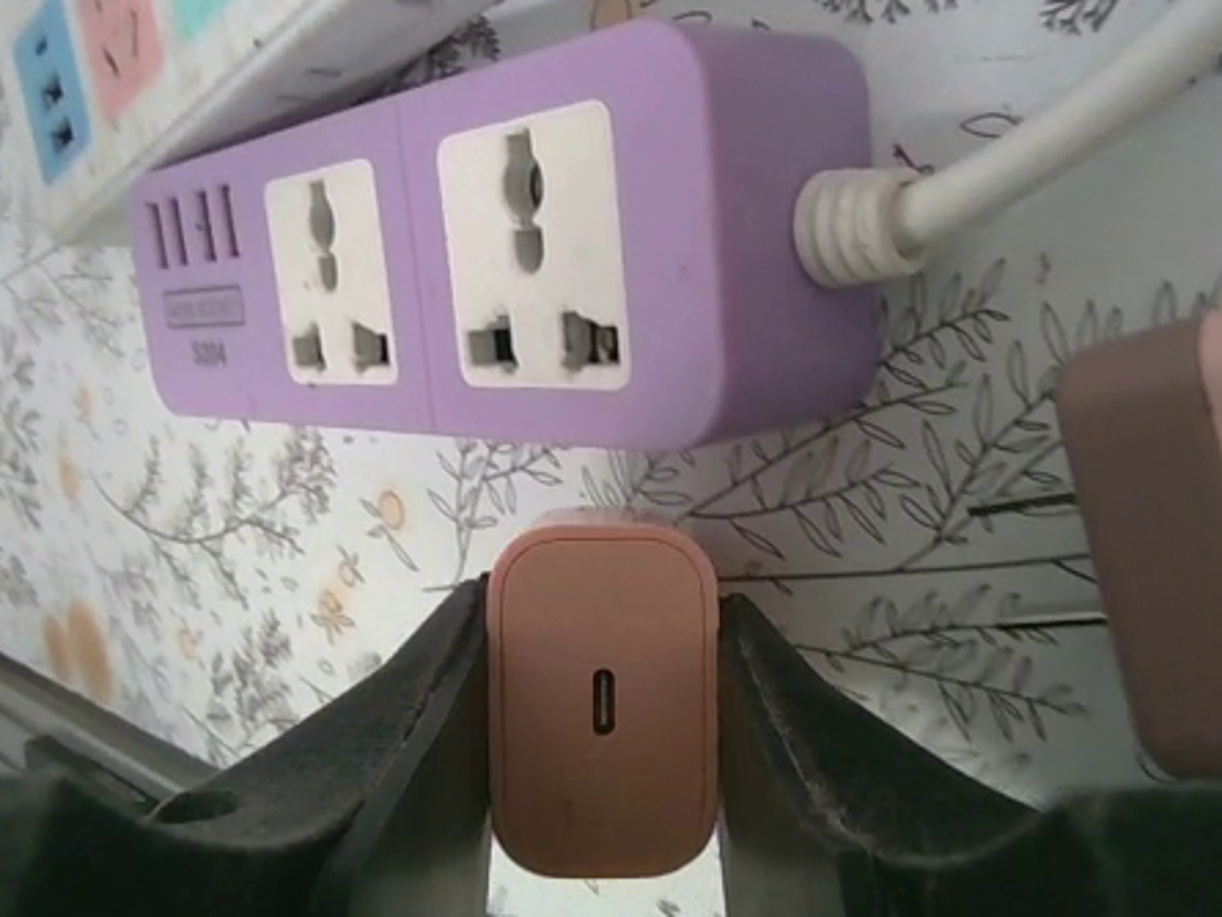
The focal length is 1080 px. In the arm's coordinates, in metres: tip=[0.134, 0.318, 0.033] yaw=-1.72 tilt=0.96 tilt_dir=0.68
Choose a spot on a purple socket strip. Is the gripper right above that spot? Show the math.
Purple socket strip: pixel (481, 240)
Where the gripper would land: (726, 574)
Offset right in the picture ≈ -0.018 m
Offset up in the picture ≈ 0.050 m
Picture right, in the arm's axes = (cos(yaw), sin(yaw)) = (cos(-1.72), sin(-1.72)) = (-0.149, -0.989)
Picture up, in the arm's axes = (-sin(yaw), cos(yaw)) = (0.989, -0.149)
Move = offset right × picture right + offset up × picture up = -0.018 × (-0.149, -0.989) + 0.050 × (0.989, -0.149) = (0.052, 0.010) m
Target = tip + move = (0.134, 0.318) + (0.052, 0.010) = (0.186, 0.328) m
Length of the move = √(0.052² + 0.010²) = 0.053 m
Lined up (within 0.02 m)? 0.053 ≥ 0.02, so no
